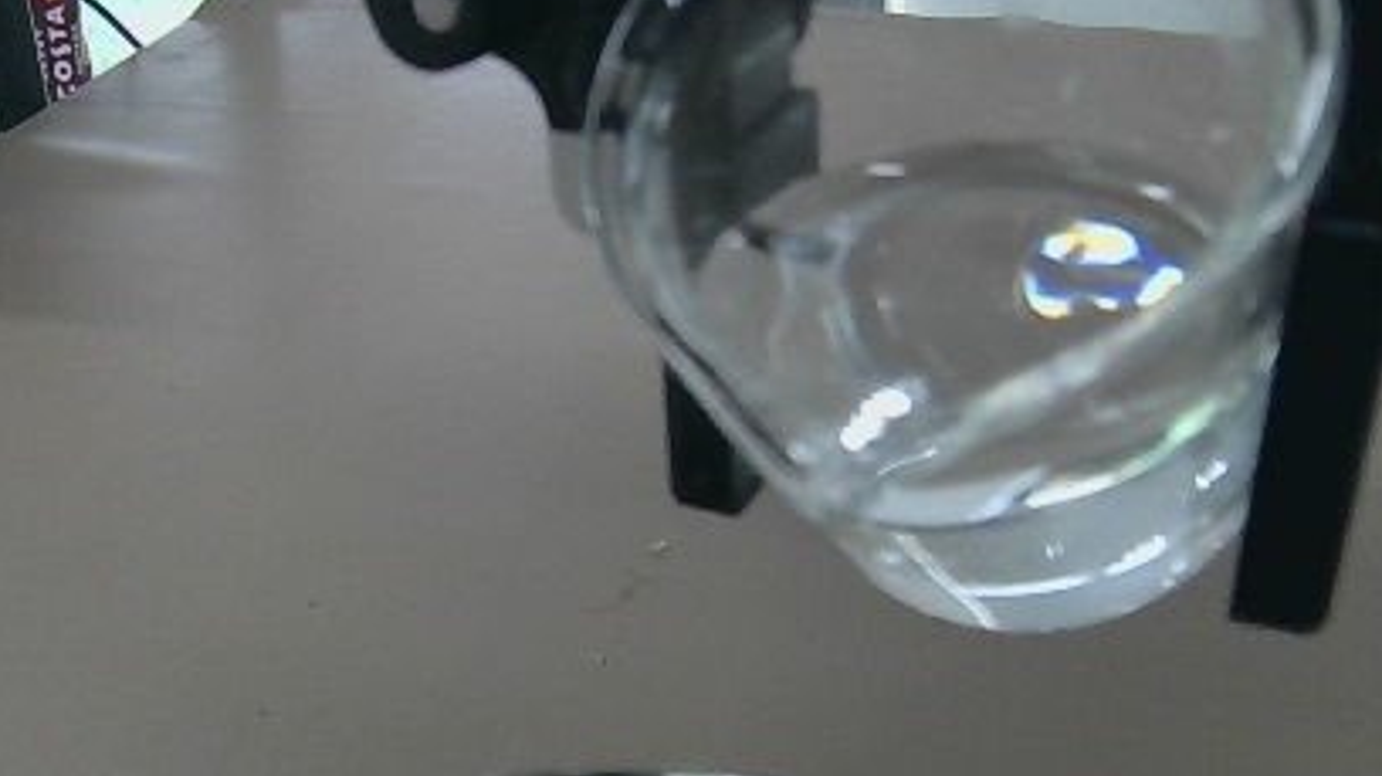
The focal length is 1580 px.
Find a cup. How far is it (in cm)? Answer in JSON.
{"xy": [963, 123], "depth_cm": 10.8}
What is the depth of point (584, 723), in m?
0.44
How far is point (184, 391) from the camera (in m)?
0.63
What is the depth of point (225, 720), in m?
0.45
